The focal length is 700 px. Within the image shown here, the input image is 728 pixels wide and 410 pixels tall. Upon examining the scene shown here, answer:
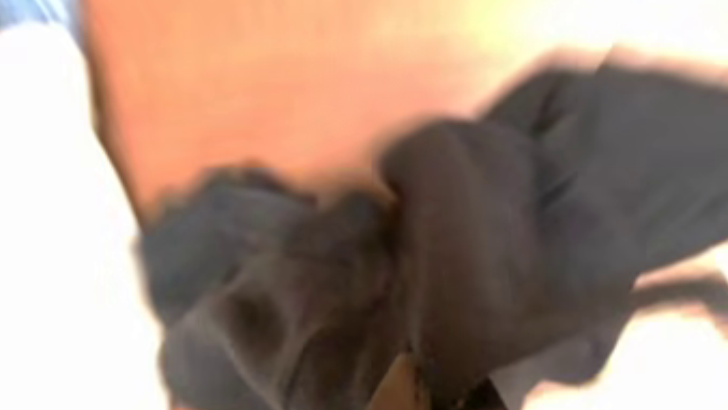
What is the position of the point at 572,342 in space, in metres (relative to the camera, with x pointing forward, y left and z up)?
(0.372, -0.112, -0.074)

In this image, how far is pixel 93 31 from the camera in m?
0.431

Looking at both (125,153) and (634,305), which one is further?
(125,153)

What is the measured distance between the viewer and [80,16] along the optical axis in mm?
433

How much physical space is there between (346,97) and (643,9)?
177mm

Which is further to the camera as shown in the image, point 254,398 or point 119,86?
point 119,86

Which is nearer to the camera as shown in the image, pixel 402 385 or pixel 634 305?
pixel 402 385

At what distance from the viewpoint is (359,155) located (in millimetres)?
400

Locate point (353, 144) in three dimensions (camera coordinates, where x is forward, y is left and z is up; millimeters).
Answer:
(401, 5, 35)

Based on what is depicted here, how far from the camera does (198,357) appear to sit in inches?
15.93

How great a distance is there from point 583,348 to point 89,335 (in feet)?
0.865

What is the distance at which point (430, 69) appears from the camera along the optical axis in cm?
39.5

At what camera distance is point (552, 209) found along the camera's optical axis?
1.223 feet

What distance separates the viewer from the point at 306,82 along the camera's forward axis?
407 mm

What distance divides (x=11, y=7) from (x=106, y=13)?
4.9 cm

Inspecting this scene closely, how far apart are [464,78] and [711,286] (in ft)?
0.583

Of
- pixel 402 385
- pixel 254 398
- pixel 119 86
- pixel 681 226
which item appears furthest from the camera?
pixel 119 86

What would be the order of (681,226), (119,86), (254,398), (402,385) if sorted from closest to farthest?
(402,385) < (681,226) < (254,398) < (119,86)

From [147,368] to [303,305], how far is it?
0.299 feet

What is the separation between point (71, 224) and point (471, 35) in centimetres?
24.2

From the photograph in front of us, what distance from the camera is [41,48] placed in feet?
1.339

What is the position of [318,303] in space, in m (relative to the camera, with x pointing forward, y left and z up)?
(0.388, 0.023, -0.053)

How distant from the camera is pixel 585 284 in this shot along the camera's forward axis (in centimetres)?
37.1
